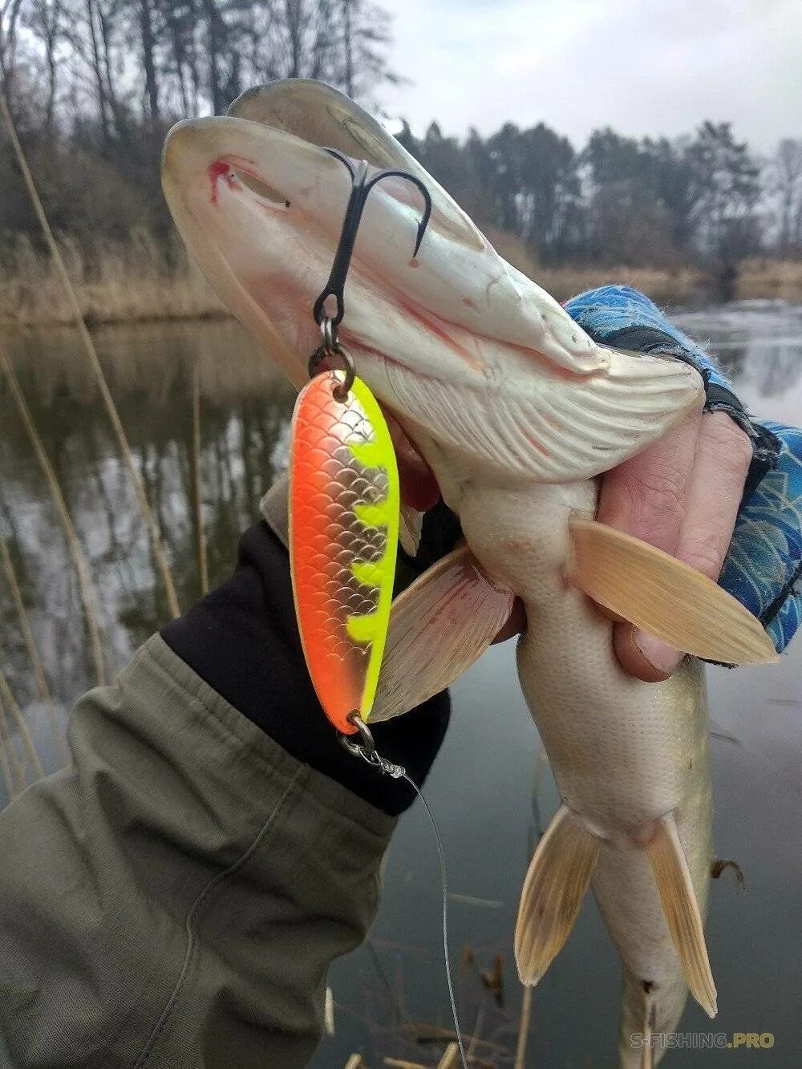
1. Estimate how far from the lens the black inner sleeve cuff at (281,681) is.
244mm
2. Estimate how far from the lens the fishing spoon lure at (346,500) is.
156mm
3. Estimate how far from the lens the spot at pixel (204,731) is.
233mm
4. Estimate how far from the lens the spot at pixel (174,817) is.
221mm
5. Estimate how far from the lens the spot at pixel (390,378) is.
172mm
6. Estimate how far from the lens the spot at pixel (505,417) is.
188mm
